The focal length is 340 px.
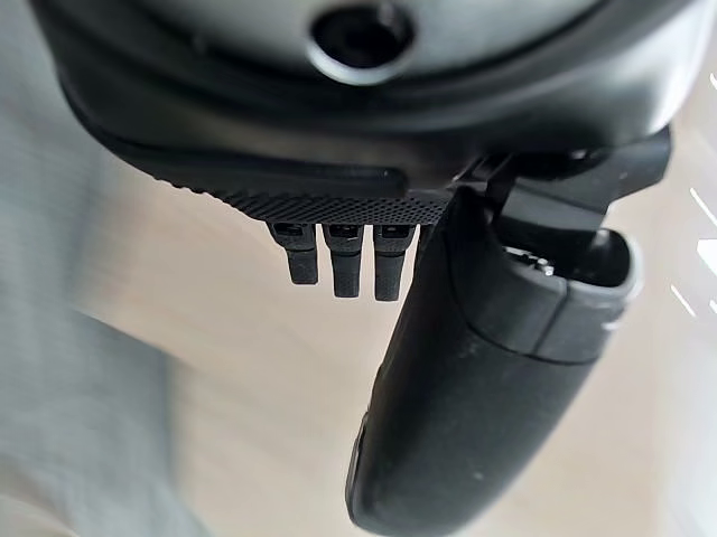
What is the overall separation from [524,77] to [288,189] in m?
0.04

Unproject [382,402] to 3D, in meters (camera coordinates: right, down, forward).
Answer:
(0.002, 0.029, 0.081)

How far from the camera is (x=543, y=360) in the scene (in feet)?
0.20

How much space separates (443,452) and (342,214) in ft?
0.21

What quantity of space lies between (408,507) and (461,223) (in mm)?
69

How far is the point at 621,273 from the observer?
2.36 inches

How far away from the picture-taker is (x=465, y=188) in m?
0.06

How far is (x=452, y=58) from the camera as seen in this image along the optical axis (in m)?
0.04

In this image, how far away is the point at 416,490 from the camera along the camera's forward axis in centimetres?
8.0

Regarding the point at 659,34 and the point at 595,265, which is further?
the point at 595,265

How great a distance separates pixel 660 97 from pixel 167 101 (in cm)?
6.9

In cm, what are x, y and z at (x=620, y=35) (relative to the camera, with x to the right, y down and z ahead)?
(3.0, -3.0, 4.1)

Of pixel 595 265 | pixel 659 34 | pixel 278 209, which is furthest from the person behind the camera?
pixel 278 209

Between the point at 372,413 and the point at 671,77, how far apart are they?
0.273ft

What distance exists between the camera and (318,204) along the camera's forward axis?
3.52 inches

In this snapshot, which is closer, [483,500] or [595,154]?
[595,154]

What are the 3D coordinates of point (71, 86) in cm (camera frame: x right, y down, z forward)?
(-4.4, -2.8, 4.9)

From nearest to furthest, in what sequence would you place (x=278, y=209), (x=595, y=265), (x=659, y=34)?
1. (x=659, y=34)
2. (x=595, y=265)
3. (x=278, y=209)

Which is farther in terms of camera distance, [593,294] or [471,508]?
[471,508]

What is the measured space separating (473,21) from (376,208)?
0.05 meters

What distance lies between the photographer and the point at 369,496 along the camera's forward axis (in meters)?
0.09

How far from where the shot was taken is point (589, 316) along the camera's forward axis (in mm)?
57

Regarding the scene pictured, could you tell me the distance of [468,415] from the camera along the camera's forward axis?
0.07 meters
